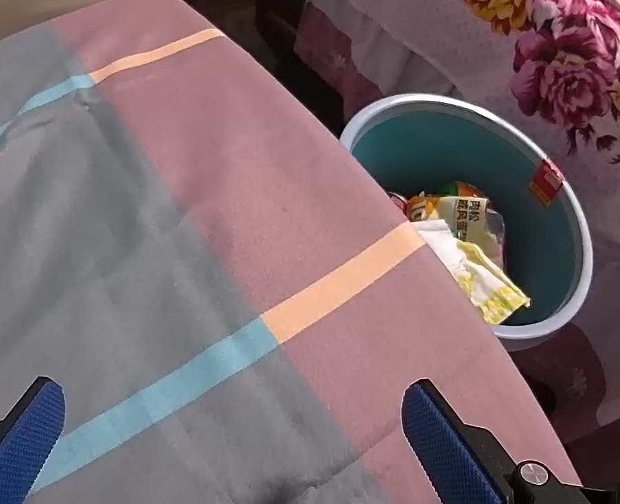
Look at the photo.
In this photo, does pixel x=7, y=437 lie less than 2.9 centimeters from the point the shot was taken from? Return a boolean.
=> false
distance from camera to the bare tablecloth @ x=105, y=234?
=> 18.5 centimeters
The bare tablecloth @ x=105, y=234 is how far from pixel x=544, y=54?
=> 42.6 centimeters
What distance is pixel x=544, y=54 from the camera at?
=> 34.8 centimeters
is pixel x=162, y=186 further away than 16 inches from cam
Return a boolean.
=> false
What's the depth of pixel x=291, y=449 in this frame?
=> 15.2 centimeters
